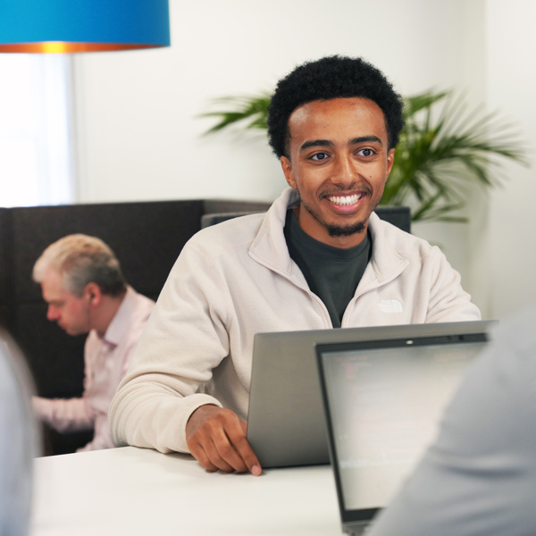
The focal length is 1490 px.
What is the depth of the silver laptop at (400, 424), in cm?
156.0
